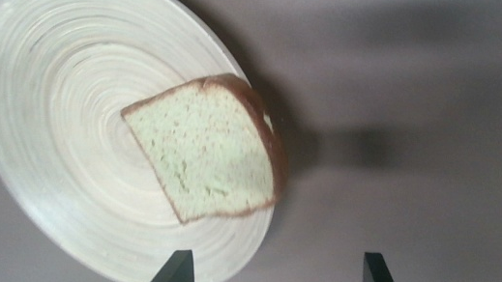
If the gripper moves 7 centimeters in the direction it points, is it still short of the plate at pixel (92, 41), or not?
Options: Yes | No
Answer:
Yes
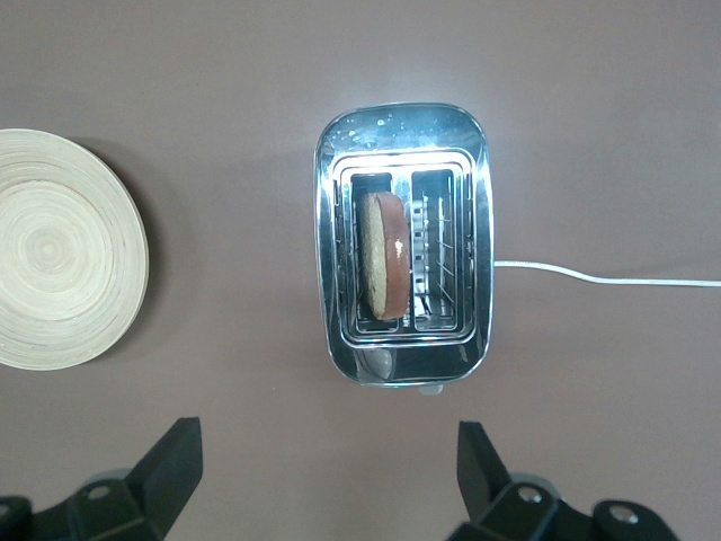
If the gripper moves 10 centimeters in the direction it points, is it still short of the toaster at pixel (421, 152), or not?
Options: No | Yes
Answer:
Yes
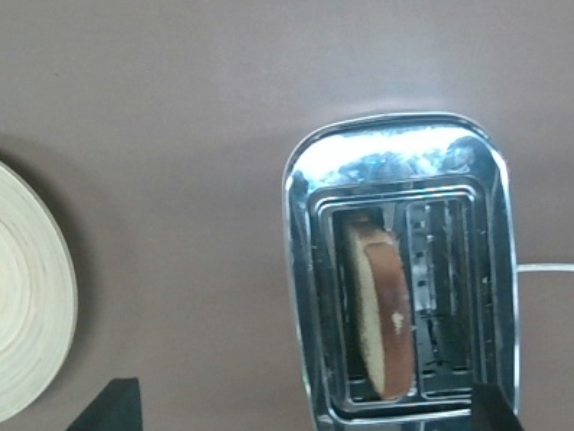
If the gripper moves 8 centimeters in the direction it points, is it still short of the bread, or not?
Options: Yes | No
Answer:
Yes
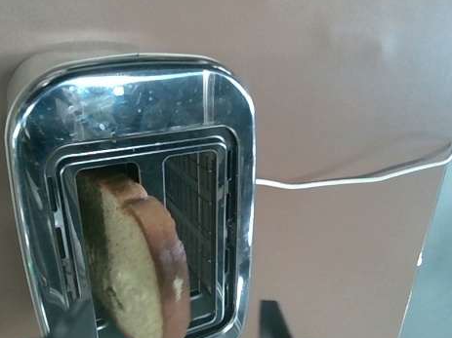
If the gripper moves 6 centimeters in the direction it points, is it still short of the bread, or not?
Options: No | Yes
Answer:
No
